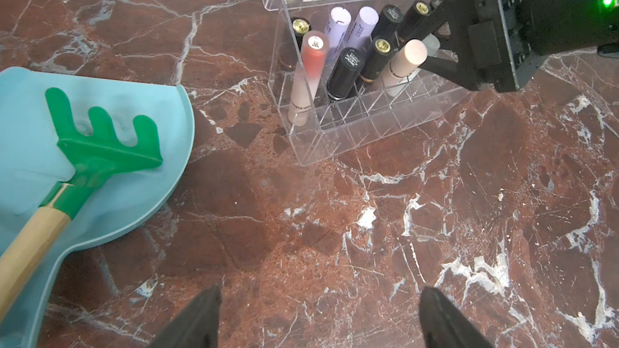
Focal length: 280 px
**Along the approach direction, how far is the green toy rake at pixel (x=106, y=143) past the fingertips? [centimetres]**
11.8

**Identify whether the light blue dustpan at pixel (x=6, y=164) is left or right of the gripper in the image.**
left

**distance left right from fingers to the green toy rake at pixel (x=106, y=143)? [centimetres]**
15.2 to the left

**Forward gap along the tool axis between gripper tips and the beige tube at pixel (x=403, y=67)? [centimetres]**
17.0

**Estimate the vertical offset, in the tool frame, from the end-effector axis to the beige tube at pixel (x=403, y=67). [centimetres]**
3.7 up

